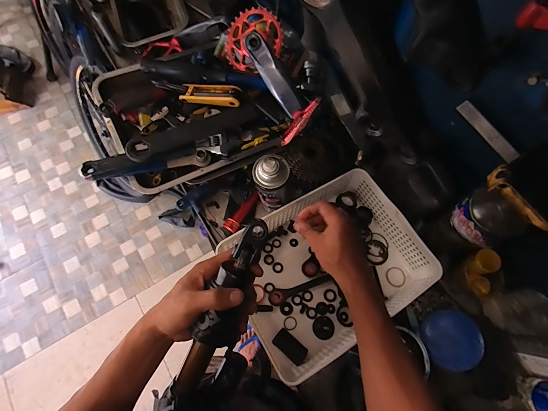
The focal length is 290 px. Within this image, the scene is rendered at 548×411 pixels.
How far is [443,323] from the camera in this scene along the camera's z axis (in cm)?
53.1

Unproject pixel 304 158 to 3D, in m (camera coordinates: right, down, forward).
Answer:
(0.056, -0.087, 0.532)

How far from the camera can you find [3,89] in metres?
1.58

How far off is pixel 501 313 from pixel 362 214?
1.003 feet

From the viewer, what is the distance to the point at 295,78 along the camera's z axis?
0.60 metres

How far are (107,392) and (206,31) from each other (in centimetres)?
70.0

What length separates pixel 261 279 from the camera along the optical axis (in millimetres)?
542

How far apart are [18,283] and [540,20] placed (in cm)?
190.9

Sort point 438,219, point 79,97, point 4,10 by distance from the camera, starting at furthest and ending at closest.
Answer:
point 4,10
point 79,97
point 438,219

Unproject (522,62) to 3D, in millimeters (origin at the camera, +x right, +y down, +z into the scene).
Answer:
(287, -165, 331)

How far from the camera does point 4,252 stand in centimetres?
139.3

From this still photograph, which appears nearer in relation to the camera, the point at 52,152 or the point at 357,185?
the point at 357,185

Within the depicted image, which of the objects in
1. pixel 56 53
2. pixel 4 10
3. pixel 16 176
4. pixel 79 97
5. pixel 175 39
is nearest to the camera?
pixel 175 39

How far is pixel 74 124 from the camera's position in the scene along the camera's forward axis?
169.8 centimetres

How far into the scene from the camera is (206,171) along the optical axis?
56.1cm

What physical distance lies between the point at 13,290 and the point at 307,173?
5.212 feet

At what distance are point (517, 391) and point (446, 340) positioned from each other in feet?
0.47

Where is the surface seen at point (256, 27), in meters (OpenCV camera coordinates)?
(-0.034, -0.352, 0.569)

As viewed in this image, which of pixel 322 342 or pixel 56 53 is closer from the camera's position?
pixel 322 342

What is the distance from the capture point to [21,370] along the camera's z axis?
1.25 m

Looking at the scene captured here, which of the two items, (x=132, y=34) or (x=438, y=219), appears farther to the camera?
(x=132, y=34)

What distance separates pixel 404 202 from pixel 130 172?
499 mm

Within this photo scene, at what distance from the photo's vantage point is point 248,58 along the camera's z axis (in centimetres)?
60.0
